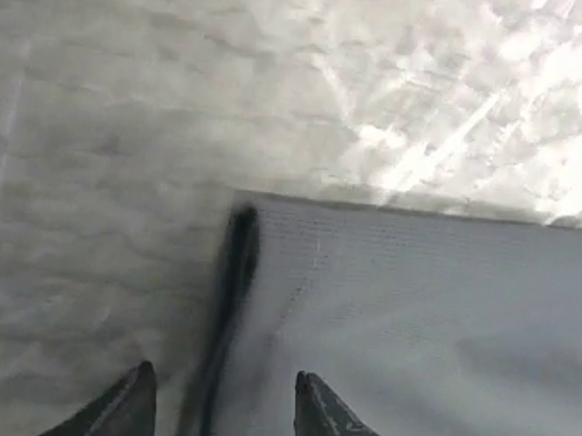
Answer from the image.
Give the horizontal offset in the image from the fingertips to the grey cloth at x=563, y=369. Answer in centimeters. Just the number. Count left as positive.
-10.9
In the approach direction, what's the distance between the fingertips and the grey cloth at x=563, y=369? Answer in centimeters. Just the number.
4.4
